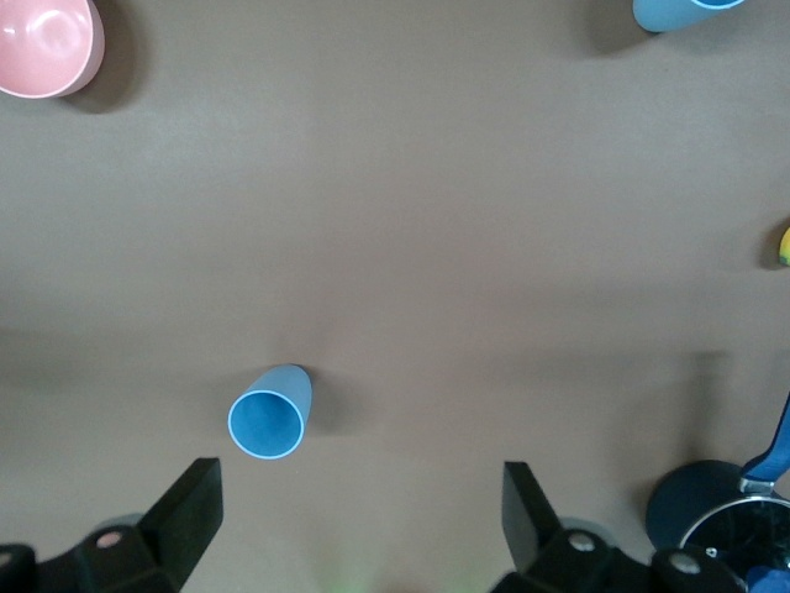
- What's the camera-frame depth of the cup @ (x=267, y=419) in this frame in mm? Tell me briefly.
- 550 millimeters.
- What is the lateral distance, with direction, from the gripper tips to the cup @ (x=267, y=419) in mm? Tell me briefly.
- Probably 137 millimeters left.
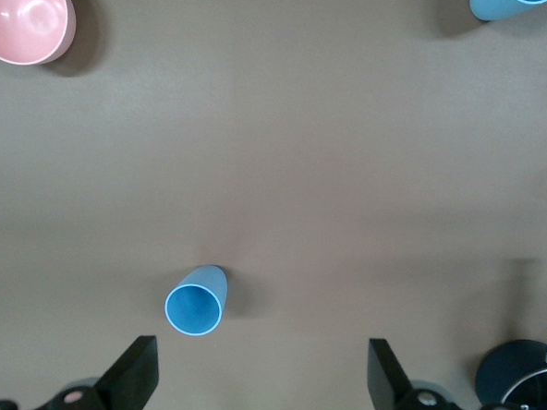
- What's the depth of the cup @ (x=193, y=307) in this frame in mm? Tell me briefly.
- 549 millimeters.
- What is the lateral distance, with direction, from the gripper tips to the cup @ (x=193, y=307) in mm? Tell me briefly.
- Probably 134 millimeters left.
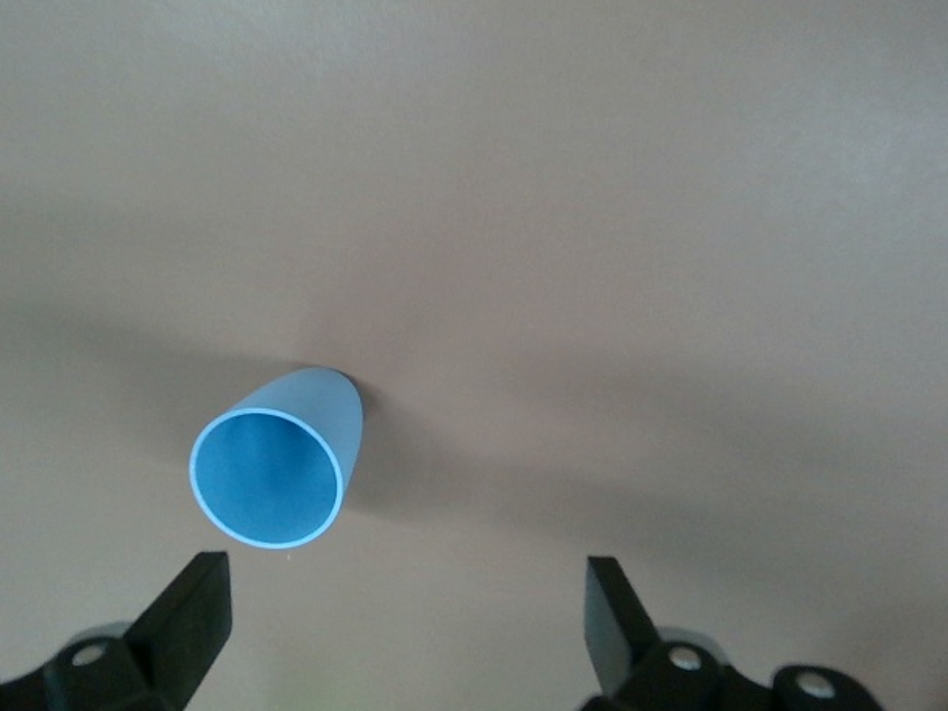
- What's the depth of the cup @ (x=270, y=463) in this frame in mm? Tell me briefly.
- 362 millimeters.
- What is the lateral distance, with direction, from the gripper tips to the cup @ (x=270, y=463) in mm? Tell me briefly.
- Probably 97 millimeters left.
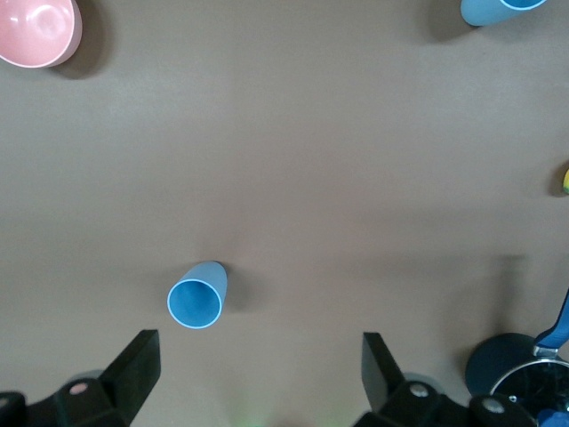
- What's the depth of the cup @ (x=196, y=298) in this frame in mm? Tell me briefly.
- 556 millimeters.
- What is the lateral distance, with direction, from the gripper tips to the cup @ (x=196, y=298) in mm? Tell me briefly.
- Probably 131 millimeters left.
